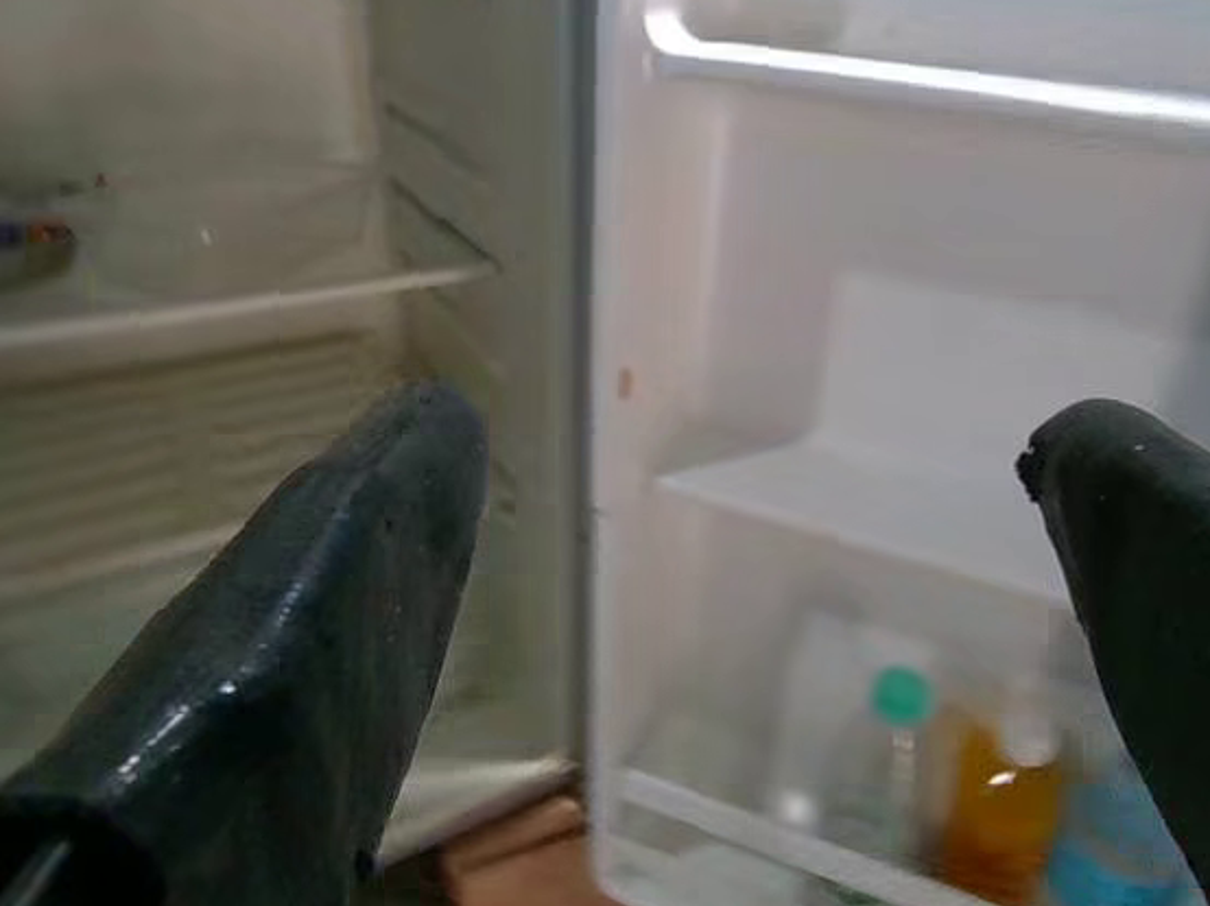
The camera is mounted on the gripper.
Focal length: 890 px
Q: Tell me how wide the teal cap at <905, 699> is. Report lengths in inches. Answer in JSON.
A: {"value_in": 1.3}
Q: How far does the camera sit from the teal cap at <905, 699> (inches)? Answer in JSON.
A: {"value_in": 18.8}
